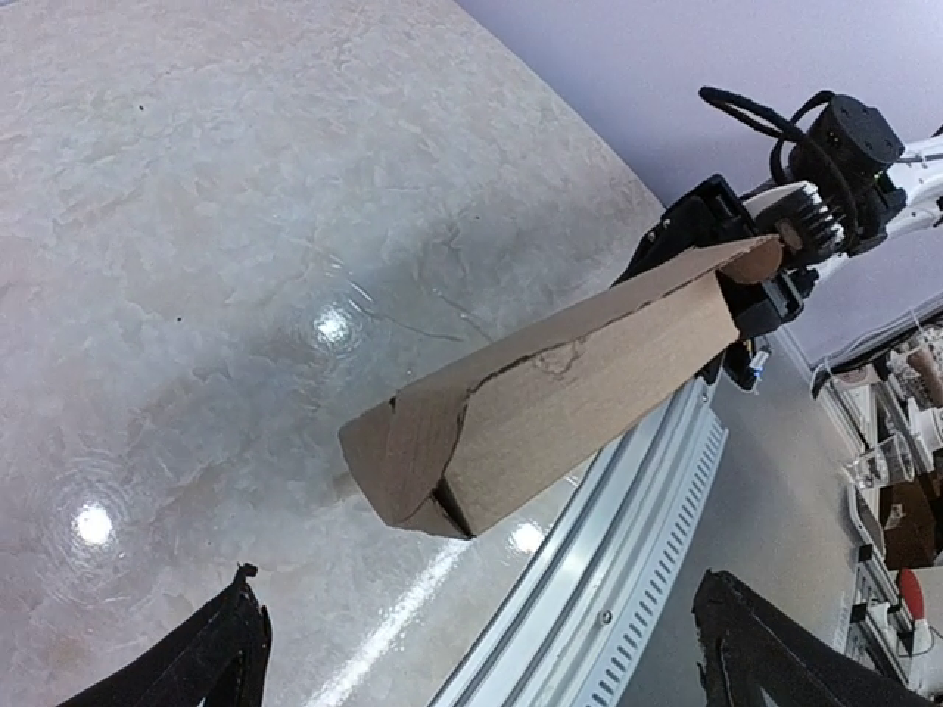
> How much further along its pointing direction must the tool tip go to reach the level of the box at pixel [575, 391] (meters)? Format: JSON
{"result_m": 0.092}
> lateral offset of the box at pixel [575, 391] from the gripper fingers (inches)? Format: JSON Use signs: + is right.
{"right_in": 1.4}
